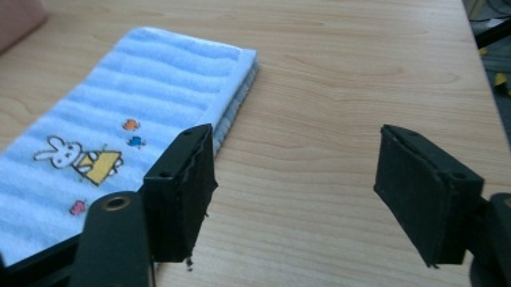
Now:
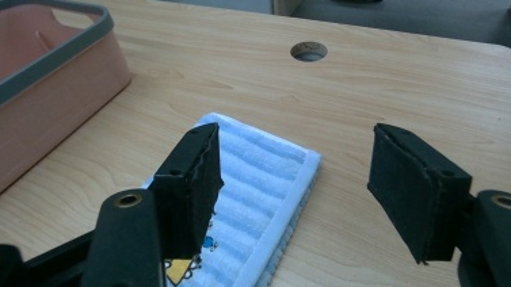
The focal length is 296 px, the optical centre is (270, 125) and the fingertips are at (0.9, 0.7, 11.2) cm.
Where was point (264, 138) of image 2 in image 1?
[195, 43]
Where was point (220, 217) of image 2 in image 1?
[149, 118]
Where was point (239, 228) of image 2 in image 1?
[169, 124]
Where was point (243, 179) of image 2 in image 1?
[174, 82]
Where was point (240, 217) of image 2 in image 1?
[170, 114]
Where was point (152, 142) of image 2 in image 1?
[74, 71]
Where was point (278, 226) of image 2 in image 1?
[213, 116]
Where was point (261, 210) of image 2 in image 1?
[194, 104]
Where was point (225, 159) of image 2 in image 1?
[154, 67]
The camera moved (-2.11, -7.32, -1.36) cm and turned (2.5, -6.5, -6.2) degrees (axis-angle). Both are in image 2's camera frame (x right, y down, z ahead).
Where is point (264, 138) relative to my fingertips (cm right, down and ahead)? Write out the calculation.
Same point in image 1: (195, 43)
Lens distortion: small
Without the rotation = (195, 43) rotated by (-2.5, 6.5, 6.2) degrees = (239, 53)
Shift in y = 53 - 138 = -85 px
Pixels from centre = 53 - 125 = -72 px
Depth = (focal length · move down - pixels from centre · move ahead) / shift = (296 · (-7.32) - (-72) · (-1.36)) / (-85) = (-2166.72 - 97.92) / (-85) = -2264.64 / (-85) = 26.6 cm
Right of the camera = (x - centre x) · depth / focal length = (264 - 270) · 26.6 / 296 = -0.5 cm
Down from the camera = (y - centre y) · depth / focal length = (138 - 125) · 26.6 / 296 = 1.2 cm
From the fingertips = (right, down, depth) - fingertips = (-0.5, 1.2, 26.6) - (0.9, 0.7, 11.2) = (-1.4, 0.5, 15.4) cm
Between the fingers? no
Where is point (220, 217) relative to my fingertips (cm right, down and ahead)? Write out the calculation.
Same point in image 1: (149, 118)
Lens distortion: small
Without the rotation = (149, 118) rotated by (-2.5, 6.5, 6.2) degrees = (187, 120)
Shift in y = 120 - 217 = -97 px
Pixels from centre = 120 - 125 = -5 px
Depth = (focal length · move down - pixels from centre · move ahead) / shift = (296 · (-7.32) - (-5) · (-1.36)) / (-97) = (-2166.72 - 6.8) / (-97) = -2173.52 / (-97) = 22.4 cm
Right of the camera = (x - centre x) · depth / focal length = (220 - 270) · 22.4 / 296 = -3.8 cm
Down from the camera = (y - centre y) · depth / focal length = (217 - 125) · 22.4 / 296 = 7.0 cm
From the fingertips = (right, down, depth) - fingertips = (-3.8, 7.0, 22.4) - (0.9, 0.7, 11.2) = (-4.7, 6.3, 11.2) cm
Between the fingers? no
